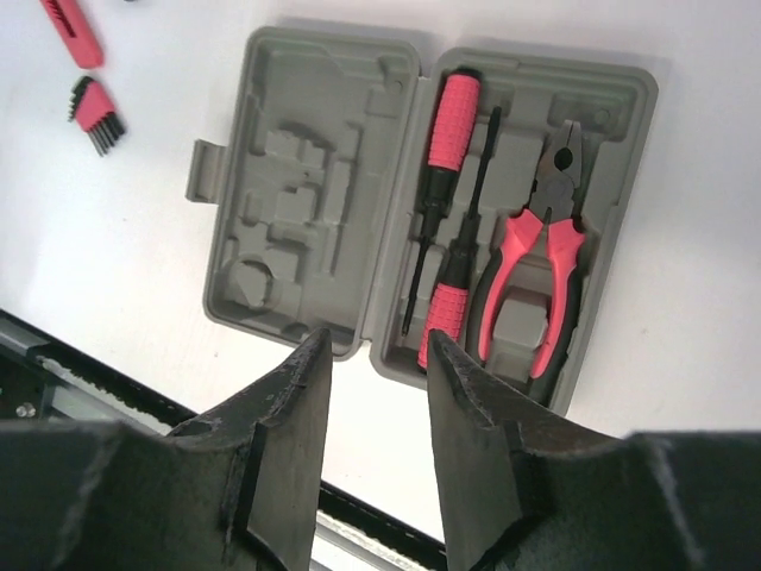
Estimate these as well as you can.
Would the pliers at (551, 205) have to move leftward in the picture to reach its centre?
yes

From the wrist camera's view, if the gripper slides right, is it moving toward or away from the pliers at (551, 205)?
toward

